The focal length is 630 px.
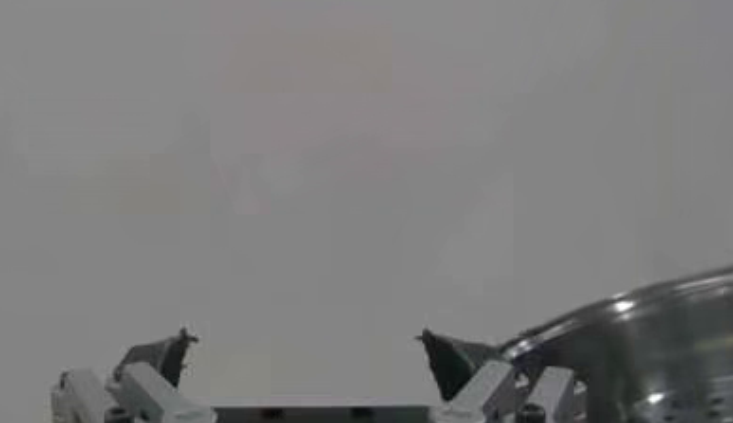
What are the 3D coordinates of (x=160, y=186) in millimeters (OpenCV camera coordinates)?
(-198, -23, 575)

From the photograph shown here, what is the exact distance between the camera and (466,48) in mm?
672

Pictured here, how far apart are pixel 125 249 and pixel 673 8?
0.654 meters

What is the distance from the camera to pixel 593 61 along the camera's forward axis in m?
0.720

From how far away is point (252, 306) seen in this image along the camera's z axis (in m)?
0.604

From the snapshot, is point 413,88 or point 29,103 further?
point 413,88

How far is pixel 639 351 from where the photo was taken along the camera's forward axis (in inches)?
18.85

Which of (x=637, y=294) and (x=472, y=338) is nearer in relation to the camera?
(x=637, y=294)

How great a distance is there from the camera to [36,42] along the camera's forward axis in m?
0.536

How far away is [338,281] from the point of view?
2.066 feet

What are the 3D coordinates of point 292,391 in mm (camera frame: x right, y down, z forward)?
(-75, 179, 618)

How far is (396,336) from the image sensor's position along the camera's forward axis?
64.8 centimetres

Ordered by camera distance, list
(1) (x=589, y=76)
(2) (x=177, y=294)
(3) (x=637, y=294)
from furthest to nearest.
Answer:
(1) (x=589, y=76)
(2) (x=177, y=294)
(3) (x=637, y=294)

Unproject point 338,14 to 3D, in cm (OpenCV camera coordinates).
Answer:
(-3.0, -19.7, 62.5)

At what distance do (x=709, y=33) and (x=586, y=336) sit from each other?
0.475 metres

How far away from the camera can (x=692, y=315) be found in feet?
1.588

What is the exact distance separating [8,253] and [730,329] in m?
0.588

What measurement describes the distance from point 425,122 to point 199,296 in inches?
11.39

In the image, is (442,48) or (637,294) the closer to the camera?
(637,294)

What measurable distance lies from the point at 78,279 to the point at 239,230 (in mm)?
159

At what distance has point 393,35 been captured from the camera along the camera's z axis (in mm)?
644

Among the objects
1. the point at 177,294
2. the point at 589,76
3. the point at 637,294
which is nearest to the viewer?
the point at 637,294

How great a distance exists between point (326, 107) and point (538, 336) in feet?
0.988
